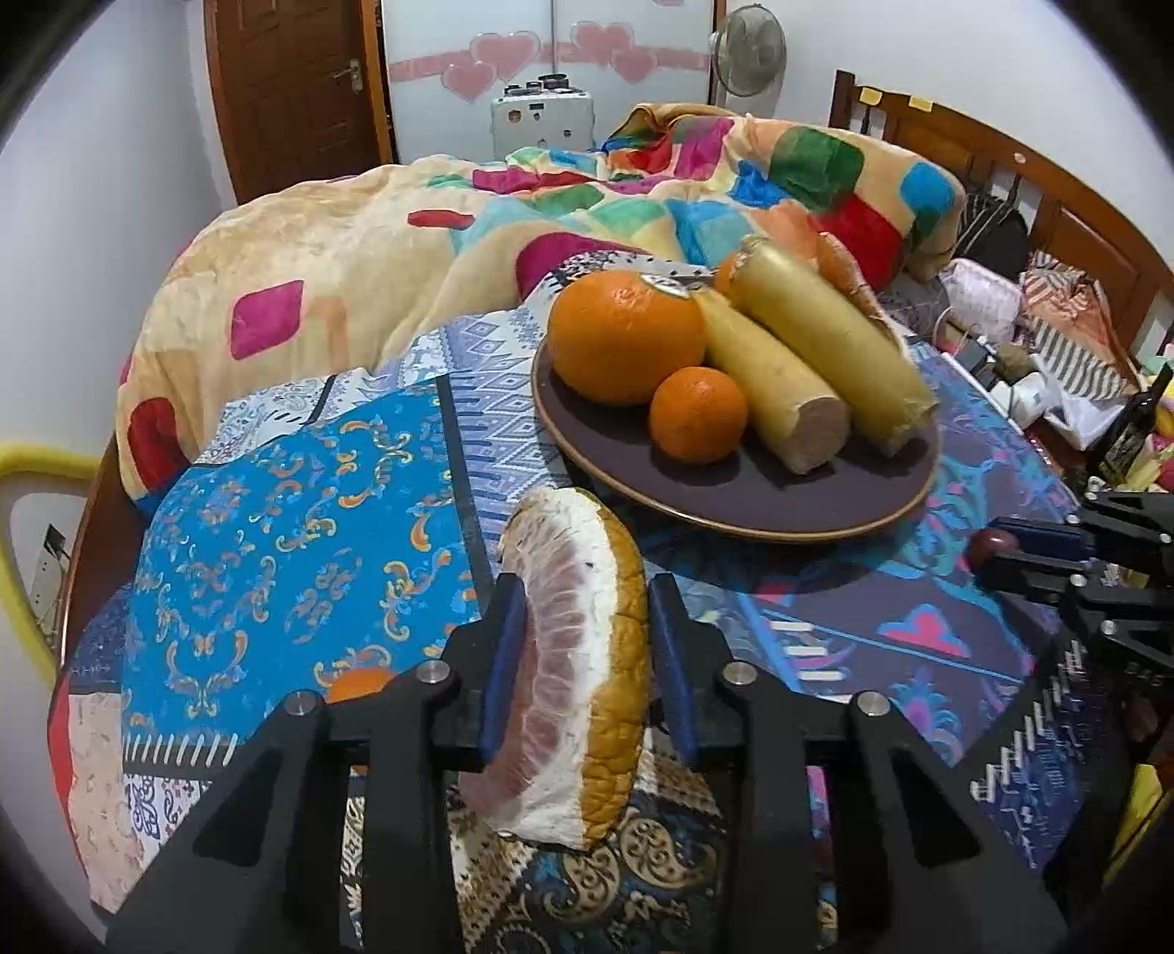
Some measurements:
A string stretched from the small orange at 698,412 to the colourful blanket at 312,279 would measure 0.426 meters.
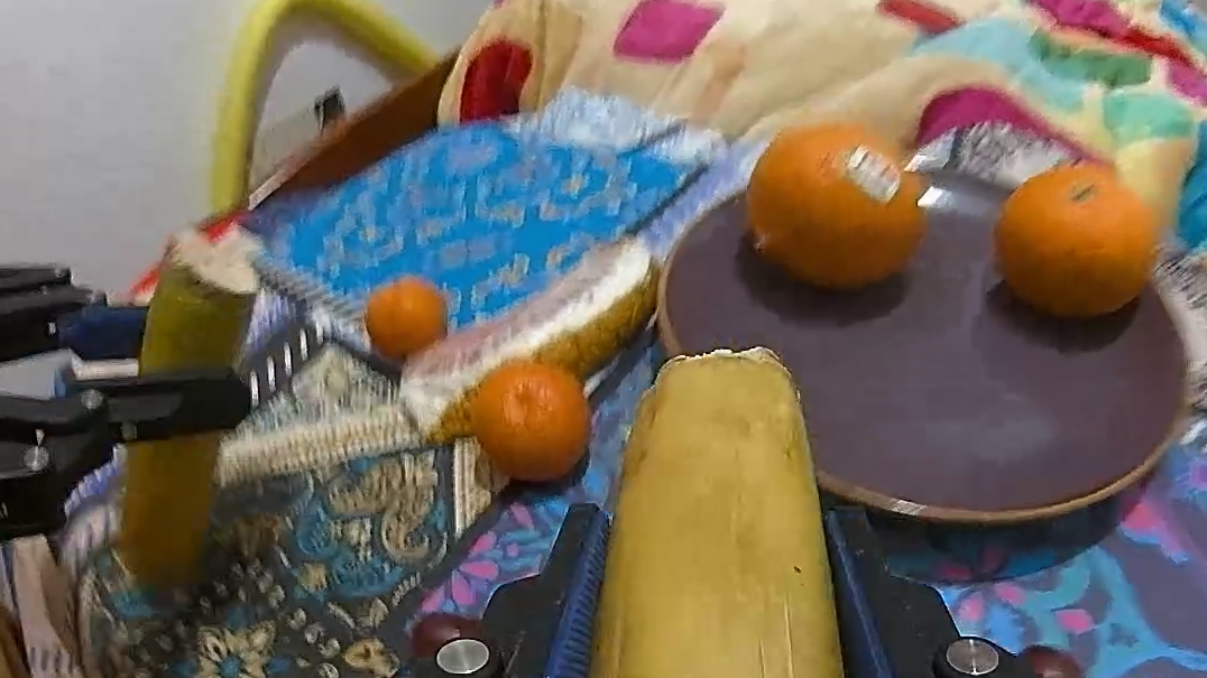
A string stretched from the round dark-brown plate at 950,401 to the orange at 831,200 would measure 0.079 meters.
